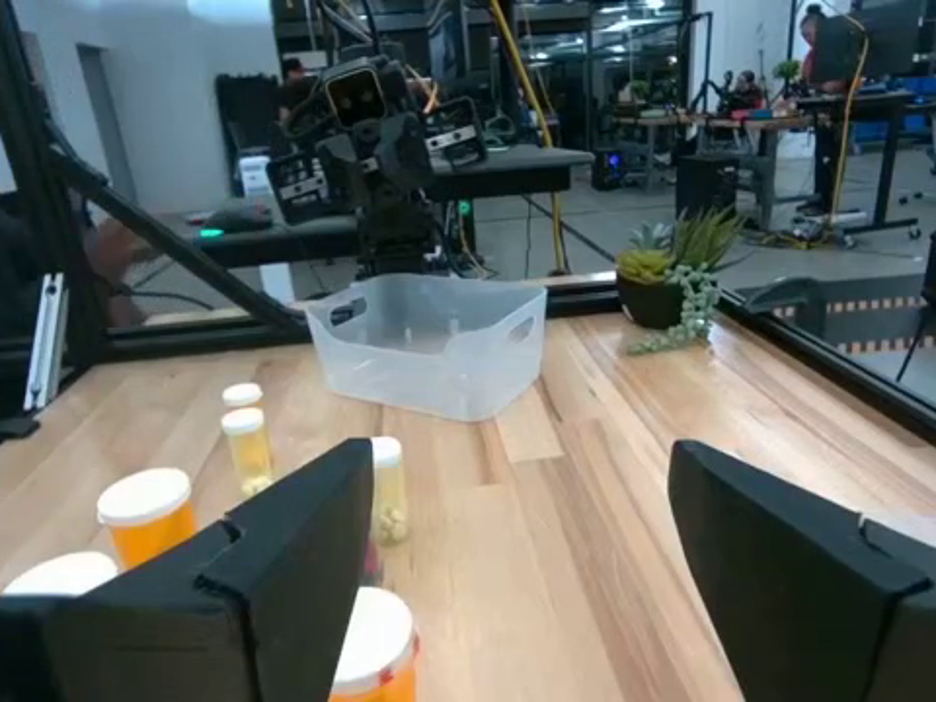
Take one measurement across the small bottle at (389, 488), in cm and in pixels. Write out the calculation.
Physical size ≈ 6.7 cm
Opposite edges: (389, 437), (391, 542)
Size in the image = sqrt((391 - 389)^2 + (542 - 437)^2) = 105 px
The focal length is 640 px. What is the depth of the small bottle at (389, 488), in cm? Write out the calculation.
Distance from the camera = focal length * physical size / size in the image = 640 * 6.7 / 105 = 40.8 cm
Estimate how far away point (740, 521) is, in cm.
8.4
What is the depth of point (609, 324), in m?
0.727
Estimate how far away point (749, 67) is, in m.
4.670
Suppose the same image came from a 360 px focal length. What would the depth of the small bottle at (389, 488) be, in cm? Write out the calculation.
Distance from the camera = focal length * physical size / size in the image = 360 * 6.7 / 105 = 23.0 cm
